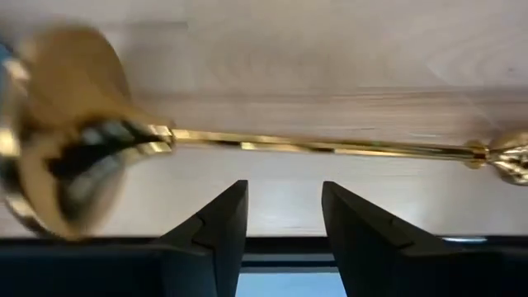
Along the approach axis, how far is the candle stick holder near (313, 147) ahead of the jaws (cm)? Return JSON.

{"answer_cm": 2.5}

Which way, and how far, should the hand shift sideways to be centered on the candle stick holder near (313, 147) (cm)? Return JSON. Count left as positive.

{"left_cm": -1.4}

